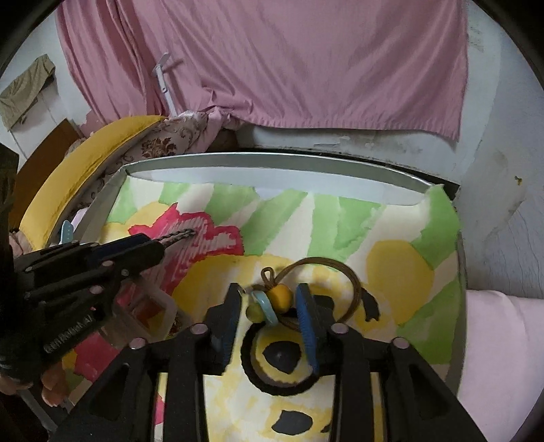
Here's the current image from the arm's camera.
Point (341, 141) vs point (319, 302), which is nearer the lens?
Point (319, 302)

What's the distance from my viewpoint to point (116, 111)?
42.6 inches

How far does point (374, 127) lie from the point of view of this shot?
32.1 inches

